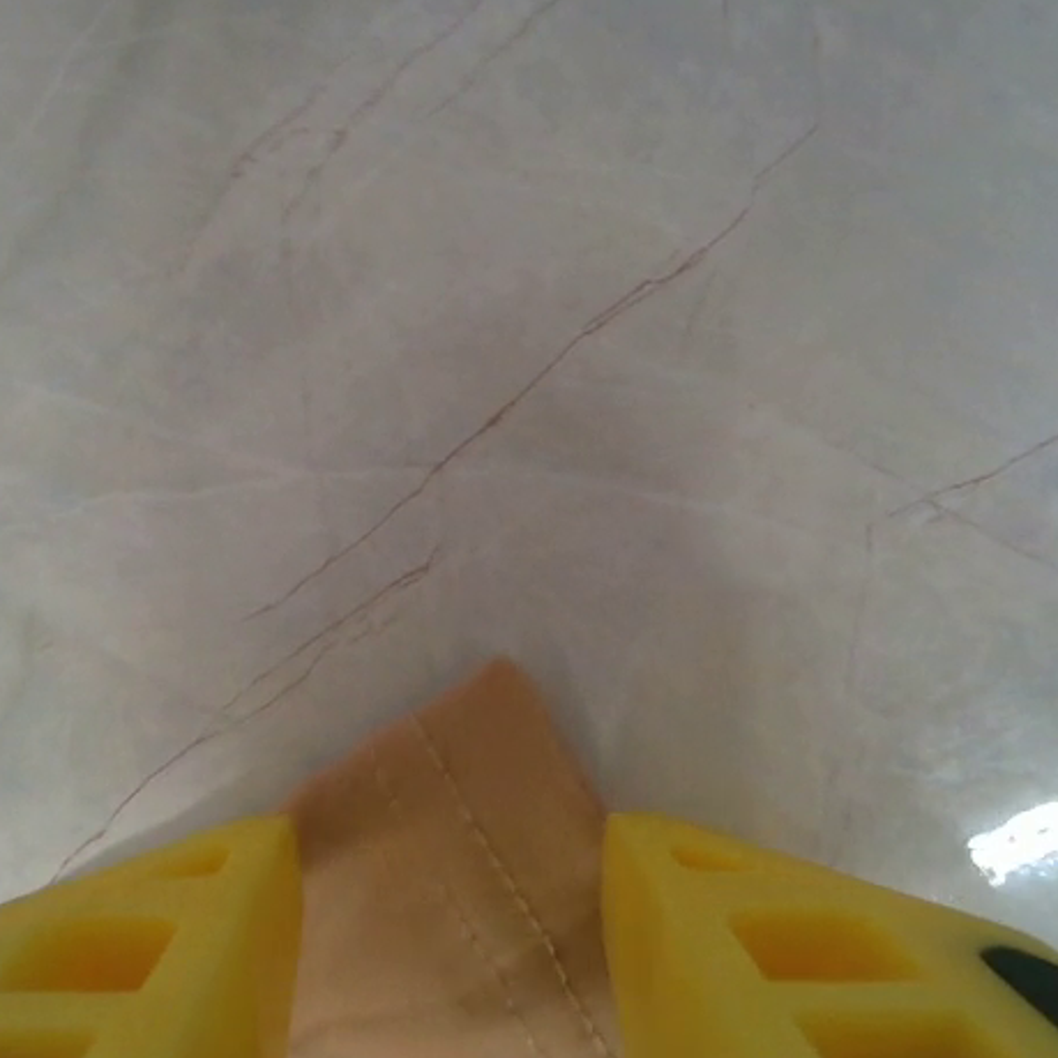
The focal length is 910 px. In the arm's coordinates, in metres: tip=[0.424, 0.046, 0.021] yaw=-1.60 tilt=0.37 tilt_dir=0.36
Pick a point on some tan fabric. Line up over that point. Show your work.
Tan fabric: pixel (452, 953)
Where the gripper would land: (456, 831)
Offset right in the picture ≈ -0.001 m
Offset up in the picture ≈ -0.014 m
Picture right, in the arm's axes = (cos(yaw), sin(yaw)) = (cos(-1.60), sin(-1.60)) = (-0.029, -1.000)
Picture up, in the arm's axes = (-sin(yaw), cos(yaw)) = (1.000, -0.029)
Move = offset right × picture right + offset up × picture up = -0.001 × (-0.029, -1.000) + (-0.014) × (1.000, -0.029) = (-0.014, 0.001) m
Target = tip + move = (0.424, 0.046) + (-0.014, 0.001) = (0.410, 0.047) m
Length of the move = √((-0.014)² + 0.001²) = 0.014 m
Already lined up (within 0.02 m)? 0.014 < 0.02, so yes
